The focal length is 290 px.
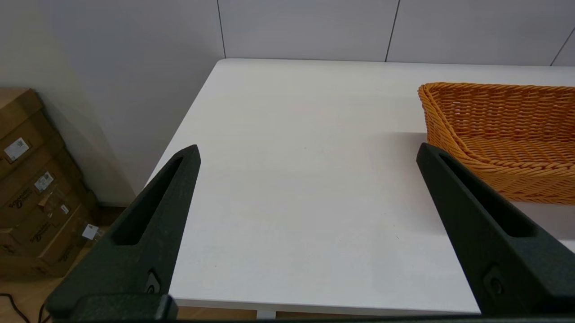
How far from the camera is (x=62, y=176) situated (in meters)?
0.983

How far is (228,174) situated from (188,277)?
6.13 inches

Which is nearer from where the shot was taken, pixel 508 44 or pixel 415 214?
pixel 415 214

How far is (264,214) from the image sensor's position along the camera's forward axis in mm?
361

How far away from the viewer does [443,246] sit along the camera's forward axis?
0.331 meters

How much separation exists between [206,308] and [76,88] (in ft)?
2.666

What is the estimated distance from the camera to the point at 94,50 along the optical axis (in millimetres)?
724

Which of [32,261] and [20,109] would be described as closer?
[20,109]

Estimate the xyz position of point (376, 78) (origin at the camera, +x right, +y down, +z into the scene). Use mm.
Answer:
(193, -201, 664)

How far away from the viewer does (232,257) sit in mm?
315

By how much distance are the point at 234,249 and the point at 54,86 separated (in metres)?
0.840

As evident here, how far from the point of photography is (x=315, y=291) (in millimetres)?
289

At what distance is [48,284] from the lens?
103.5 centimetres

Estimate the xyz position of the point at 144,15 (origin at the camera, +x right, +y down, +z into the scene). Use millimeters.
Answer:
(-340, -348, 664)

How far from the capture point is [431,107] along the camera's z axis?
0.407m

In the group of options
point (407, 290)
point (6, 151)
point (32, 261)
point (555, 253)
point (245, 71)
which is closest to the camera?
point (555, 253)

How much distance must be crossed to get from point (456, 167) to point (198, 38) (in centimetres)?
73.0

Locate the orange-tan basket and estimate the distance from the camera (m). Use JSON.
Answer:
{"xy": [503, 135], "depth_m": 0.484}
